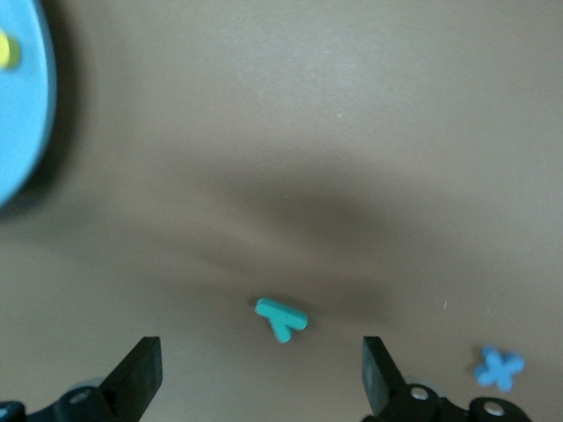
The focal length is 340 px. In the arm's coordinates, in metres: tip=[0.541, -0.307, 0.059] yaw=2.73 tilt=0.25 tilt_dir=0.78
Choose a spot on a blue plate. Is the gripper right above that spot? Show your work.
Blue plate: at (28, 85)
Where the gripper would land: (277, 280)
Offset right in the image ≈ -0.139 m
Offset up in the image ≈ 0.124 m
Image right, in the arm's axes = (cos(yaw), sin(yaw)) = (cos(2.73), sin(2.73)) = (-0.916, 0.400)
Image up, in the arm's axes = (-sin(yaw), cos(yaw)) = (-0.400, -0.916)
Move = offset right * image right + offset up * image up = -0.139 * (-0.916, 0.400) + 0.124 * (-0.400, -0.916) = (0.078, -0.169) m
Goal = tip + move = (0.541, -0.307) + (0.078, -0.169) = (0.619, -0.476) m
Length of the move = sqrt(0.078^2 + (-0.169)^2) = 0.186 m
Lined up (within 0.02 m)? 0.186 >= 0.02, so no
